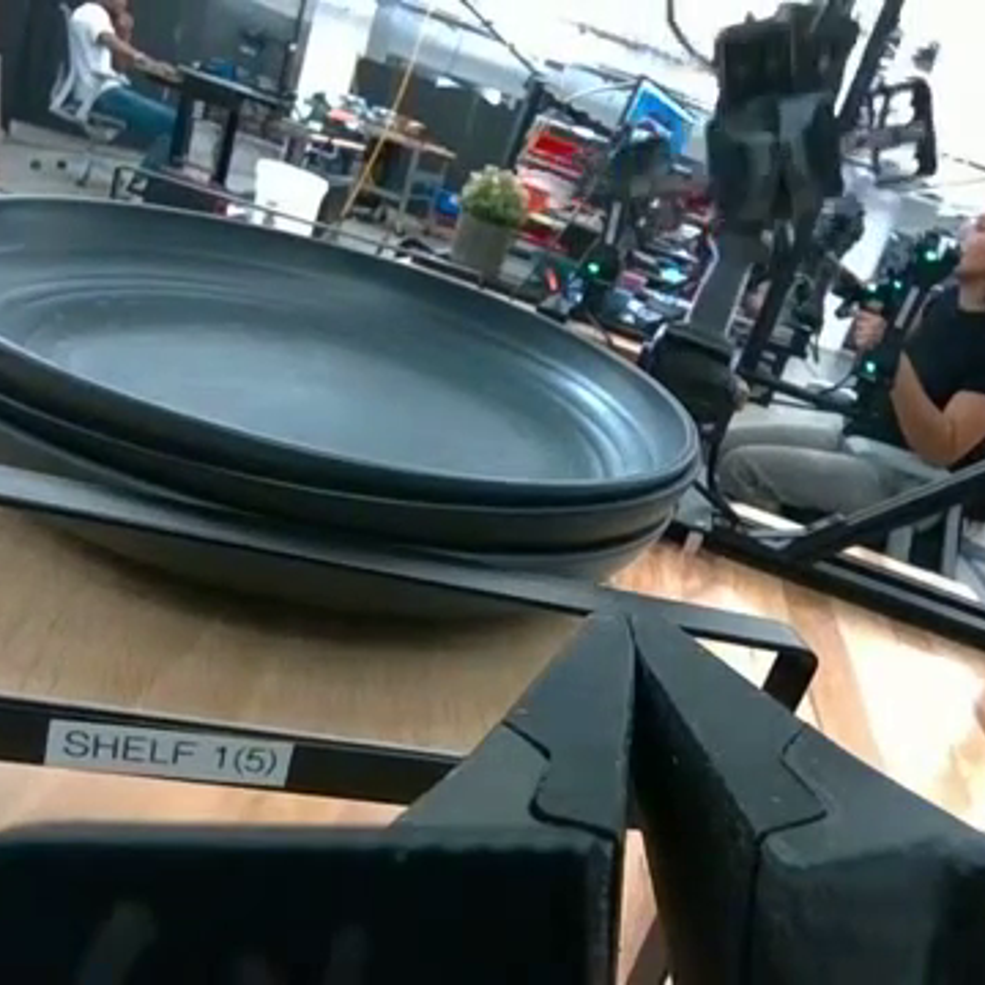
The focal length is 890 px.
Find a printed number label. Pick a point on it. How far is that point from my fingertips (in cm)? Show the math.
Where the fingertips would meet: at (637, 654), depth ≈ 11.0 cm
Printed number label: at (97, 748), depth ≈ 13.9 cm
Forward = object depth − fingertip depth = 13.9 − 11.0 = 2.9 cm
Right of the fingertips ≈ -8.3 cm
Down from the fingertips ≈ 2.0 cm
Total distance = √(forward² + right² + down²) = √(2.9² + (-8.3)² + 2.0²) = 9.0 cm
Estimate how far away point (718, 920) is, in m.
0.069
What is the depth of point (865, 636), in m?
0.709
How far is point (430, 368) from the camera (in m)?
0.299
